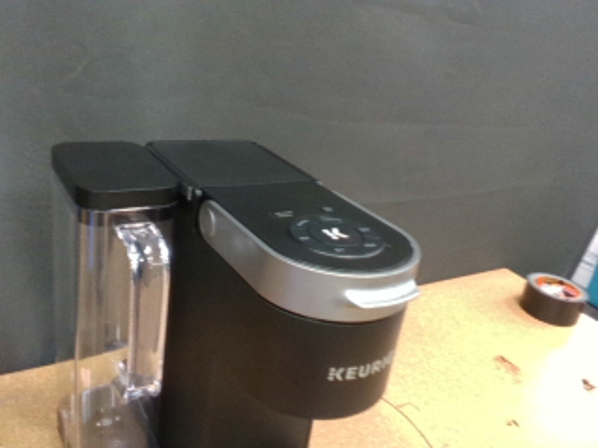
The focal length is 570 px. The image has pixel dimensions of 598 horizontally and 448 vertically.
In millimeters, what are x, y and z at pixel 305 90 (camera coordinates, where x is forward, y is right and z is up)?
(701, -3, 163)

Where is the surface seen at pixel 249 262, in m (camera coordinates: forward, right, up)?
(0.381, -0.039, -0.026)

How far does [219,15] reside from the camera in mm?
614

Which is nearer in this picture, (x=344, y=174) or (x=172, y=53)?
(x=172, y=53)

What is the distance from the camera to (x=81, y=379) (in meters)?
0.483

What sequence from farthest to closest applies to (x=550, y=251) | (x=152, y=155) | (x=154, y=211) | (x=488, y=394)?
(x=550, y=251), (x=488, y=394), (x=152, y=155), (x=154, y=211)

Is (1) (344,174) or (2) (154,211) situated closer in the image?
(2) (154,211)

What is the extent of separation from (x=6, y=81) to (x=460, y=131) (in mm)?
610

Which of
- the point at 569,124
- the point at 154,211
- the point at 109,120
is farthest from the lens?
the point at 569,124

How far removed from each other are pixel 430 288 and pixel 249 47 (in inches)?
22.33

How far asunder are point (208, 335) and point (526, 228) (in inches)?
32.43

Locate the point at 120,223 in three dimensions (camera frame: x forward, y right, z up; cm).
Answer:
(42.8, -14.0, 0.0)

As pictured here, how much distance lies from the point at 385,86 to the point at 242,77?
0.670 feet

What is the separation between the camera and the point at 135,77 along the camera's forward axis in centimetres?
60.2

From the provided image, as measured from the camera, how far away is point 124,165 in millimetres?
468

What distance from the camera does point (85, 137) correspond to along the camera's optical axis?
1.990ft

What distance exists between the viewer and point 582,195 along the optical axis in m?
1.143

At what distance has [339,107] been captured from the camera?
2.406 ft

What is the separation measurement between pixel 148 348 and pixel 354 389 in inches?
6.48

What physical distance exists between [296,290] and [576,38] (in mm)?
790

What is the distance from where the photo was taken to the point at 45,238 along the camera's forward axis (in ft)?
2.069

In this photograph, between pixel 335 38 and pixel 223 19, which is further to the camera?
pixel 335 38

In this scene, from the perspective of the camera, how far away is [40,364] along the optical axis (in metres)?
0.687
